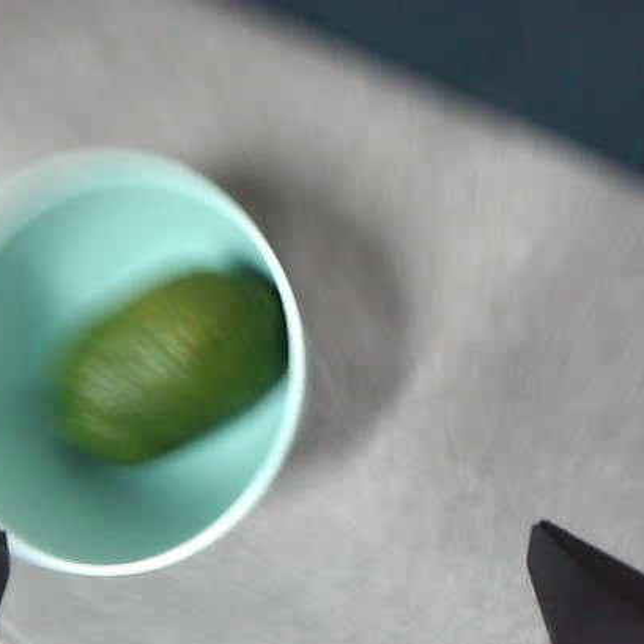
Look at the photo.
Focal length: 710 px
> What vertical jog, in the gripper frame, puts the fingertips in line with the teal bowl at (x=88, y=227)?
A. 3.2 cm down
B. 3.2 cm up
B
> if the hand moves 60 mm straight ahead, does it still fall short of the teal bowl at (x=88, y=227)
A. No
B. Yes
B
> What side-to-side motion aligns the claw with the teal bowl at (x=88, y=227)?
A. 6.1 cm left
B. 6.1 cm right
A
